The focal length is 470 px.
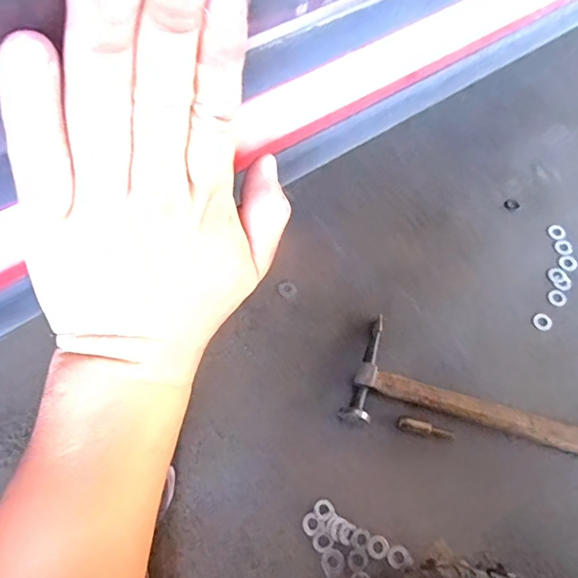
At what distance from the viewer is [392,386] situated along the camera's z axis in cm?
58.2

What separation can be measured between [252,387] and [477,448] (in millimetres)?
283

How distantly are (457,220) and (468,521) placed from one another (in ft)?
1.313

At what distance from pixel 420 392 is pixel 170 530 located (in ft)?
1.105

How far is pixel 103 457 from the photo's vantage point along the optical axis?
0.193m

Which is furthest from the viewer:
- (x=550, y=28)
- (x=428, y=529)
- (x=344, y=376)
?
(x=344, y=376)

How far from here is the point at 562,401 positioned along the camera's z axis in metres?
0.591

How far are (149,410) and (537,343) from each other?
0.567 metres

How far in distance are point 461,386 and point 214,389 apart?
315mm

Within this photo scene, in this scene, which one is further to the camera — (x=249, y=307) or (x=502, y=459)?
(x=249, y=307)

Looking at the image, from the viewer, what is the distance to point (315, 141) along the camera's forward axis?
0.900ft

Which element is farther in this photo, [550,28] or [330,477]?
[330,477]

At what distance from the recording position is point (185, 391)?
22.5 centimetres

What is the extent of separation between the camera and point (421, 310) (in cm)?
64.7

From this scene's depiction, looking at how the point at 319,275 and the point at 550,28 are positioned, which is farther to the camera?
the point at 319,275

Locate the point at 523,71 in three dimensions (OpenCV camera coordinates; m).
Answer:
(0.398, -0.368, 0.803)

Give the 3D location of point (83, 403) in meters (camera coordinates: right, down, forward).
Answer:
(-0.085, 0.047, 0.195)

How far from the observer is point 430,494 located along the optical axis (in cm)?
55.5

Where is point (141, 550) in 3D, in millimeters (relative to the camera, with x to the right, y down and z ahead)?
(-64, 112, 204)

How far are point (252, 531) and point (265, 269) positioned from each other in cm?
41.9

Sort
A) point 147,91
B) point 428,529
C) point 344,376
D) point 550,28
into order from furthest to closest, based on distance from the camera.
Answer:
1. point 344,376
2. point 428,529
3. point 550,28
4. point 147,91

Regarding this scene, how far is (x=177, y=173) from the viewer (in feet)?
0.622

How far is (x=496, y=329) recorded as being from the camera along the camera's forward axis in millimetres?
631
